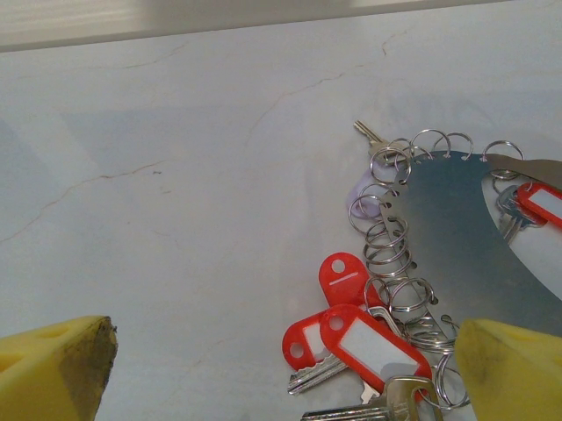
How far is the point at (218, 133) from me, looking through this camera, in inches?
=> Roughly 10 inches from the viewpoint.
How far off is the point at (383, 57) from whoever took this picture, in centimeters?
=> 30 centimeters, roughly.
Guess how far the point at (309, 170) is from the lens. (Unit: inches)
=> It's 9 inches away.
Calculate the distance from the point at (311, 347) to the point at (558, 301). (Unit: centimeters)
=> 11 centimeters or so.
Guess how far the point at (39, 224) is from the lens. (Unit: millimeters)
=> It's about 233 millimeters away.
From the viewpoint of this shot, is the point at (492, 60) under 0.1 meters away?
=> No.
